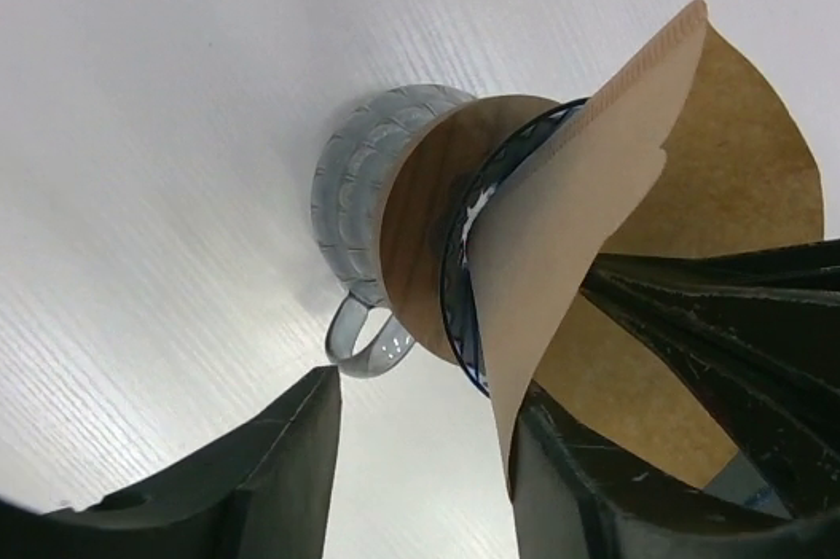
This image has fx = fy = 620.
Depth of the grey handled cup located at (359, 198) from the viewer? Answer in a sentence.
The scene depth at the grey handled cup located at (359, 198) is 26.4 cm.
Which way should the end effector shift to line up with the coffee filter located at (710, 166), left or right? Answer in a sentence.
Relative to the gripper, the coffee filter located at (710, 166) is on the right.
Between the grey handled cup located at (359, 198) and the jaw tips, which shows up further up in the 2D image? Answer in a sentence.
In the 2D image, the grey handled cup located at (359, 198) appears further up.
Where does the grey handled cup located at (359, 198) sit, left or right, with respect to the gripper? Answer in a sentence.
Compared with the jaws, the grey handled cup located at (359, 198) is off to the left.
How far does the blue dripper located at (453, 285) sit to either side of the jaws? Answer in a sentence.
Lining my fingers up with the blue dripper located at (453, 285) takes a sideways move of 0.9 cm to the right.
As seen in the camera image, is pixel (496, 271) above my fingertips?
Yes.
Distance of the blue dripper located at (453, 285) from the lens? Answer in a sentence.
The blue dripper located at (453, 285) appears at a camera distance of 17.2 cm.
